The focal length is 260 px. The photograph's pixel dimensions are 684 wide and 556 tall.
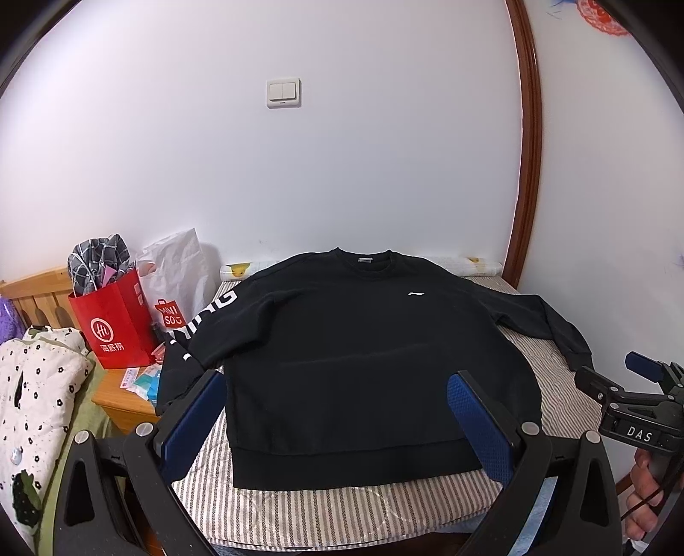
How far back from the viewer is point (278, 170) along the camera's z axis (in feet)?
1.988

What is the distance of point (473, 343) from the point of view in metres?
0.399

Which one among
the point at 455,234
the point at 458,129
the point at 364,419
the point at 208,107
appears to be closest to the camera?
the point at 364,419

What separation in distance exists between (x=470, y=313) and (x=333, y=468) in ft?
1.284

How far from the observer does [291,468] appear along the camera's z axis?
246mm

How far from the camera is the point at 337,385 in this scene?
1.098ft

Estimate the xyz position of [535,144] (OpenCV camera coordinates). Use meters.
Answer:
(0.610, -0.474, 0.543)

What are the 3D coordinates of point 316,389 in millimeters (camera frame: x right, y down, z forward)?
(-30, 122, 331)

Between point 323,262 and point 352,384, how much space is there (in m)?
0.390

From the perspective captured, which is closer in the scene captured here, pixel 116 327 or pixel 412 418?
pixel 412 418

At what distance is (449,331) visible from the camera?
444 mm

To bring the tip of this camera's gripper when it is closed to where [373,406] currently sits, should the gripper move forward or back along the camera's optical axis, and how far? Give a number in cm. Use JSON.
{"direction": "forward", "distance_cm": 17.6}

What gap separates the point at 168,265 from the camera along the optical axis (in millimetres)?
558

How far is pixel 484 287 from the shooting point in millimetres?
633

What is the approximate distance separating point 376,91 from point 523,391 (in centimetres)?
71.4

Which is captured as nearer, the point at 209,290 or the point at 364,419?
the point at 364,419

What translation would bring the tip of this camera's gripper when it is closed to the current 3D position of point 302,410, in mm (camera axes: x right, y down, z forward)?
(-46, 106, 174)

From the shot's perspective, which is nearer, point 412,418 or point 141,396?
point 412,418

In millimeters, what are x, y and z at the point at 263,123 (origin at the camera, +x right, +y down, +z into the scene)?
(-191, -434, 536)

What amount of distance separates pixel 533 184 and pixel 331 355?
814mm

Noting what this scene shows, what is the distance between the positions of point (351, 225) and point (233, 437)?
1.931 feet

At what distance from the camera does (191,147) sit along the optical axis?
53.2 centimetres

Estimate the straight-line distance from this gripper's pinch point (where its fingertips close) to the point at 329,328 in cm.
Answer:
34.2

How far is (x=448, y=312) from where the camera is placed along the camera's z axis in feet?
1.638

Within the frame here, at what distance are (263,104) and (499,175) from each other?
0.710 meters

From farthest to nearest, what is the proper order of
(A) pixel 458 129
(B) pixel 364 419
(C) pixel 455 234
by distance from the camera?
(C) pixel 455 234 > (A) pixel 458 129 > (B) pixel 364 419

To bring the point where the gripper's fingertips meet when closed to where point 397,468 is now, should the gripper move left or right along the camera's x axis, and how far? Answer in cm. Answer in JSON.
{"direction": "right", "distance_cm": 6.6}
